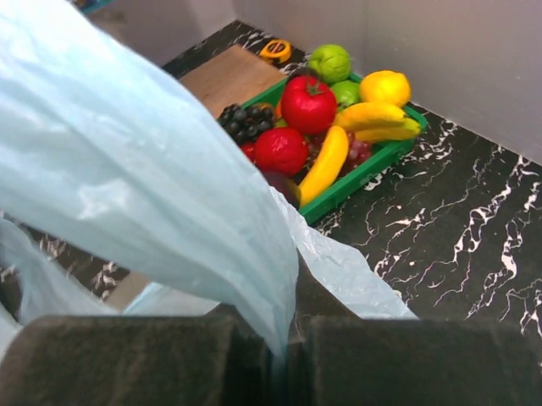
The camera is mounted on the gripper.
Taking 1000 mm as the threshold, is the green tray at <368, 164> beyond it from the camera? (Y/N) N.
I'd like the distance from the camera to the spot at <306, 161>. 524 mm.
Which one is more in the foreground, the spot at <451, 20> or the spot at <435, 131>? The spot at <451, 20>.
